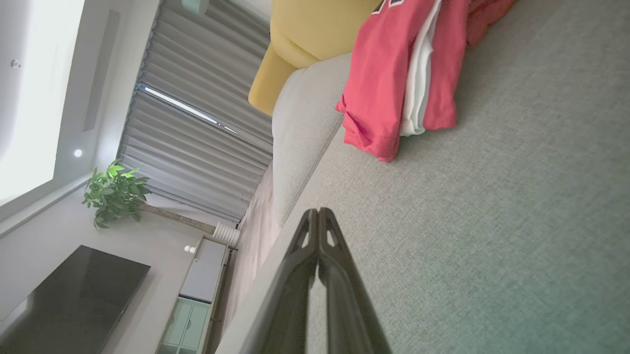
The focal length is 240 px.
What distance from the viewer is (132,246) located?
2767 mm

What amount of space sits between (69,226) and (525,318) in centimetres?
370.6

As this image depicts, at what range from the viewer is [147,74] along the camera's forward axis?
3080 millimetres

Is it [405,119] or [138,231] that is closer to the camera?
[405,119]

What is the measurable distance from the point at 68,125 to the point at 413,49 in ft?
12.782

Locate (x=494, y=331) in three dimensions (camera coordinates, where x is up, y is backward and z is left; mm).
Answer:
(-65, -114, -87)

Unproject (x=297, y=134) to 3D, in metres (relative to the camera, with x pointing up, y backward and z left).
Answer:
(0.192, -0.755, 0.057)

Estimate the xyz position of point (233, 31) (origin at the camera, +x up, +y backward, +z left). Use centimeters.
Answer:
(207.6, -300.2, 103.6)

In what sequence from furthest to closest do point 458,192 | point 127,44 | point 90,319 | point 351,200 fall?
point 127,44 → point 90,319 → point 351,200 → point 458,192

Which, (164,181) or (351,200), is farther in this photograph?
(164,181)

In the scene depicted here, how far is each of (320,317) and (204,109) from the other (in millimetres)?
3749

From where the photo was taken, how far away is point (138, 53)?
9.534 feet

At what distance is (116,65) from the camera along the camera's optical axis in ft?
9.552

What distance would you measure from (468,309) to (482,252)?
31mm

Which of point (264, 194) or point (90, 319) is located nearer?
point (90, 319)

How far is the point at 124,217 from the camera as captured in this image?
302.8 centimetres

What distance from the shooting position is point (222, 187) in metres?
3.918

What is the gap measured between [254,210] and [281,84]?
5.390 ft

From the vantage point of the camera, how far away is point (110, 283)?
223.0 centimetres

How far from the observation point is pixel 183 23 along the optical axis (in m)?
2.894

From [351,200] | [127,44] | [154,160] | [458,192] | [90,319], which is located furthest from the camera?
[154,160]

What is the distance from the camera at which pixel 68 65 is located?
2257 millimetres

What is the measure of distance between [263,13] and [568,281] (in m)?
3.260
